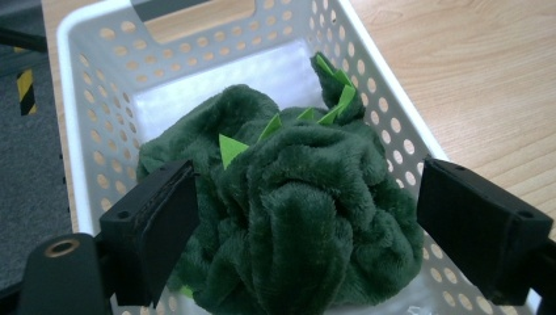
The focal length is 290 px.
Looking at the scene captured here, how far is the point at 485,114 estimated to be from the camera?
8.86 inches

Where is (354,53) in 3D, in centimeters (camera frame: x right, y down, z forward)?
(4.7, -6.4, 17.4)

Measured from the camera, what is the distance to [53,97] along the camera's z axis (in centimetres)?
95.7

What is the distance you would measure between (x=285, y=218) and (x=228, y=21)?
16.7 cm

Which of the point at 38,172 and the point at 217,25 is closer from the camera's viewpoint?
the point at 217,25

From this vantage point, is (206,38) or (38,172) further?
(38,172)

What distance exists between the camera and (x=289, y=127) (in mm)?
123

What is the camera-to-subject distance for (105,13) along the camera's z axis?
17.7 centimetres

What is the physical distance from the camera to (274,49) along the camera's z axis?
0.813ft

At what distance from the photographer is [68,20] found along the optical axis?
0.17 m

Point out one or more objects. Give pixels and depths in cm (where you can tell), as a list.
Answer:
- handle cut-out (197, 13)
- dark green plush toy (289, 210): 10.9 cm
- white perforated basket (85, 163): 14.3 cm

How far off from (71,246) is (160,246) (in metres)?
0.02

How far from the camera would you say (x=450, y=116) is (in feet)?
0.74

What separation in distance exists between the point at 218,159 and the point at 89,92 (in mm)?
96

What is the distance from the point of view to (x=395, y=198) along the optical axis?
15.8 cm

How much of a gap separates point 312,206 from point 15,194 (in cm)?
110.2

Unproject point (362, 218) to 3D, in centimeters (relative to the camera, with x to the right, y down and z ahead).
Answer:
(3.6, 2.6, 12.1)
